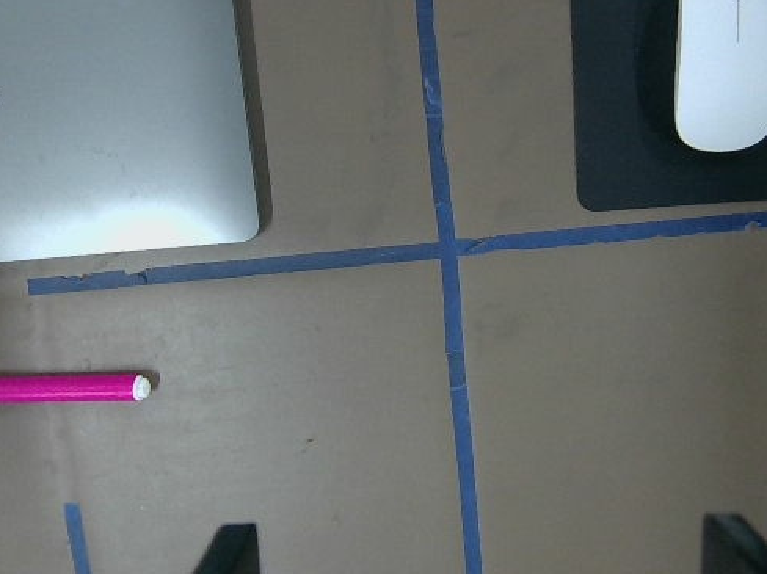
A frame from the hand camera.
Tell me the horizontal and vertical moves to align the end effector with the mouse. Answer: 6.0 inches to the right and 6.0 inches up
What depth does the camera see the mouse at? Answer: 15.2 inches
